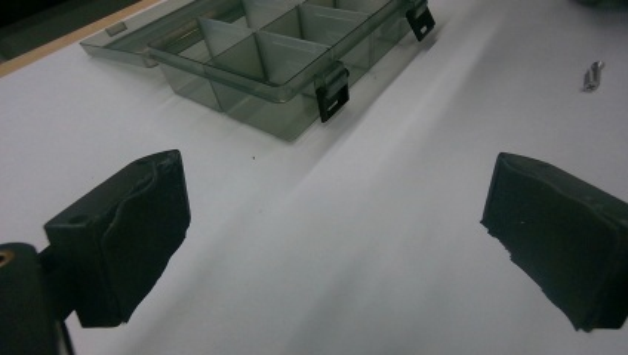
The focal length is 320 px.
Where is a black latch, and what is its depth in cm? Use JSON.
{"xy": [332, 82], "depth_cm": 19.1}
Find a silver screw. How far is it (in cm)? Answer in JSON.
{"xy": [594, 73], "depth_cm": 21.1}
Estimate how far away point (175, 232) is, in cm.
8.5
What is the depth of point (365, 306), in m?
0.132
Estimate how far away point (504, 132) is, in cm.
18.8
